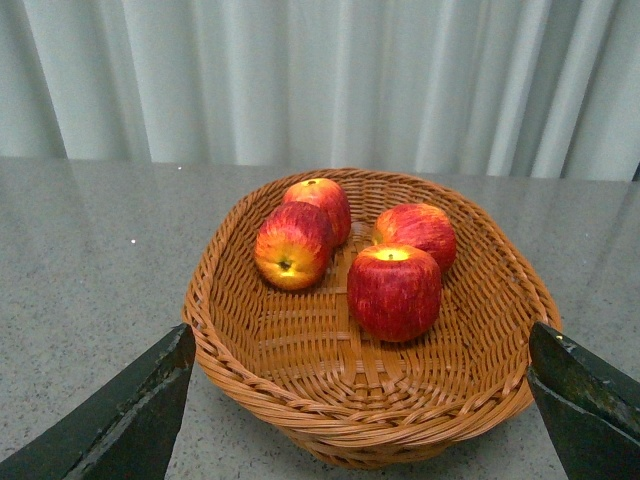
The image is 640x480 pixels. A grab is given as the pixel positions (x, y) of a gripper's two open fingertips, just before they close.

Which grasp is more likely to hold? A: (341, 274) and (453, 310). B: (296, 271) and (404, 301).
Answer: A

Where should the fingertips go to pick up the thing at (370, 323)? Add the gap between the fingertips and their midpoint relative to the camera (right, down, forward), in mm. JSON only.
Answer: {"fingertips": [[331, 288], [455, 306]], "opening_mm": 88, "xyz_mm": [52, 37, 287]}

